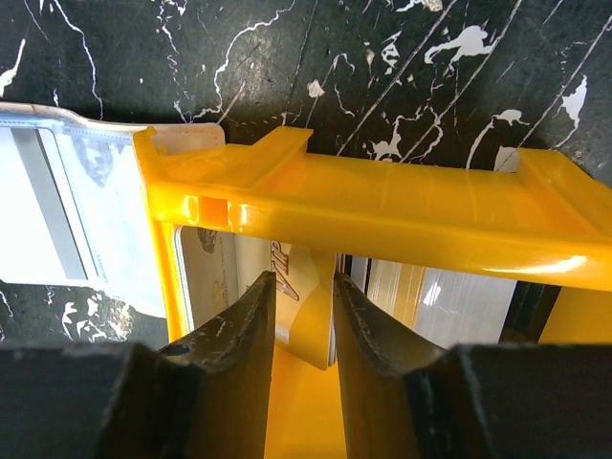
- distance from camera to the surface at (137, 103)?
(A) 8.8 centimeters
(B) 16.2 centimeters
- B
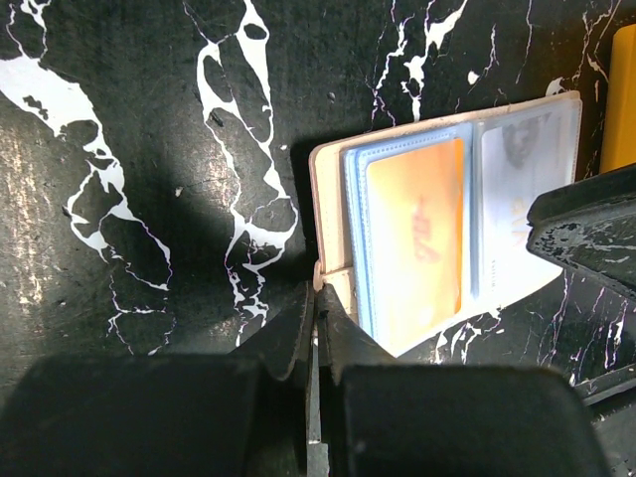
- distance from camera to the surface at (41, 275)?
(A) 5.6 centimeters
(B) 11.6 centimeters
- B
